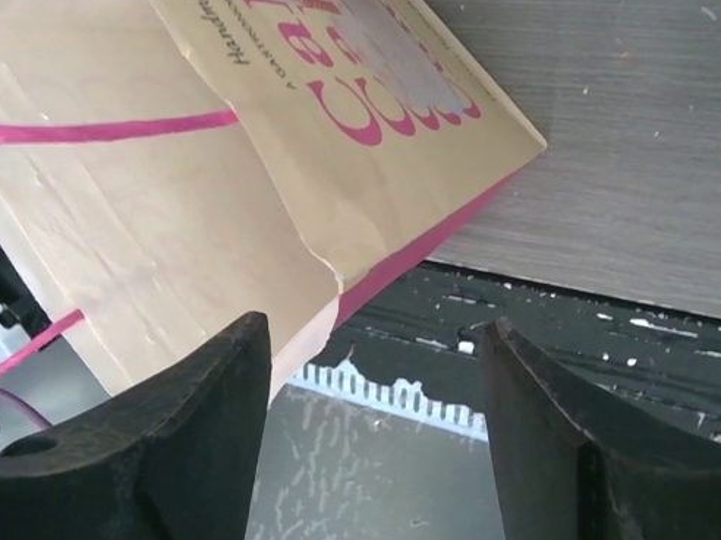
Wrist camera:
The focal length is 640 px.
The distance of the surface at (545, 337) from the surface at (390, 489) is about 19 centimetres.
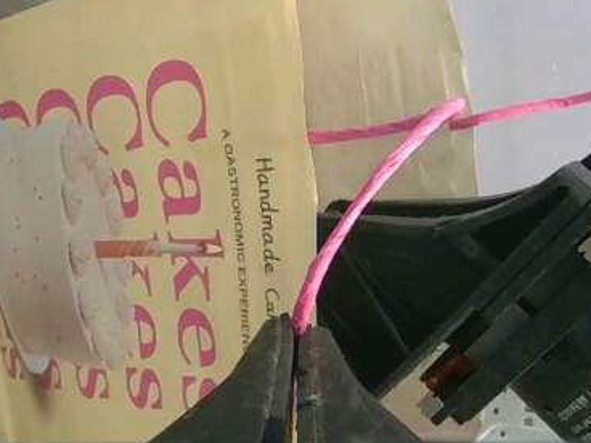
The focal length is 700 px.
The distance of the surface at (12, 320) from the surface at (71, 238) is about 7 centimetres.
